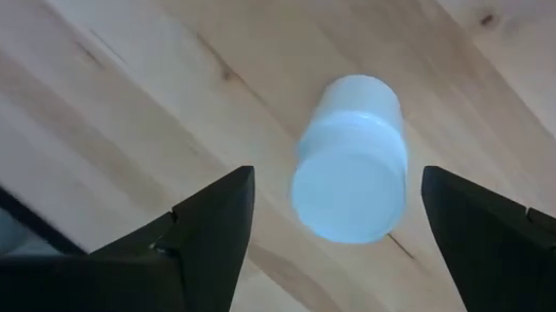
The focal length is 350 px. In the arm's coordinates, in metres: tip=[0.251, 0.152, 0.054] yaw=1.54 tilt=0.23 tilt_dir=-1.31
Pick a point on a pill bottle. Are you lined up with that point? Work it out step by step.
Pill bottle: at (350, 162)
Spot straight below the gripper: (346, 184)
Offset right in the picture ≈ 0.002 m
Offset up in the picture ≈ 0.013 m
Picture right, in the arm's axes = (cos(yaw), sin(yaw)) = (cos(1.54), sin(1.54)) = (0.031, 1.000)
Picture up, in the arm's axes = (-sin(yaw), cos(yaw)) = (-1.000, 0.031)
Move = offset right × picture right + offset up × picture up = 0.002 × (0.031, 1.000) + 0.013 × (-1.000, 0.031) = (-0.013, 0.002) m
Target = tip + move = (0.251, 0.152) + (-0.013, 0.002) = (0.238, 0.154) m
Distance to move = √((-0.013)² + 0.002²) = 0.013 m
Lined up (within 0.02 m)? 0.013 < 0.02, so yes
